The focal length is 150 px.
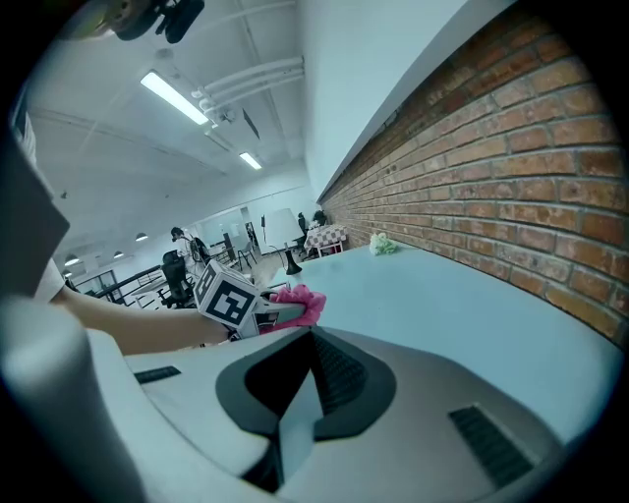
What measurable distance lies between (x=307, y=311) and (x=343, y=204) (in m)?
1.854

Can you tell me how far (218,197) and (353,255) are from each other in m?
4.976

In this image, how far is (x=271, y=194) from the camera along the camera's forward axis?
4.453 meters

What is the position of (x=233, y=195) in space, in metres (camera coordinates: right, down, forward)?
(-2.598, -1.713, 4.247)

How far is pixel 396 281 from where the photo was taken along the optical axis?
48.1 centimetres

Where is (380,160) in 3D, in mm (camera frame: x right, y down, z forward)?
(408, -547, 787)

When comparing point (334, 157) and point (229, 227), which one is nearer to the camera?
point (334, 157)

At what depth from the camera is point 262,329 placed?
0.735 feet

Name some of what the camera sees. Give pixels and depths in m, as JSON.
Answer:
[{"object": "cloth", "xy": [314, 304], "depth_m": 0.289}]

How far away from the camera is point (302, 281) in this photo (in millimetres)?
708

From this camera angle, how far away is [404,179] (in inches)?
25.26

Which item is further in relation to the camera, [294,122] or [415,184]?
[294,122]

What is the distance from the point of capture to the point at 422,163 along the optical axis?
1.604 feet

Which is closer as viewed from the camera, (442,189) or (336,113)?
(442,189)

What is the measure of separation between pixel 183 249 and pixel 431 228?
10.017 ft

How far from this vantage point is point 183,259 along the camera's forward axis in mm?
1984

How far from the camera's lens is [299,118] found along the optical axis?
7.756 feet

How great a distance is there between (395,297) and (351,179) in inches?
51.34
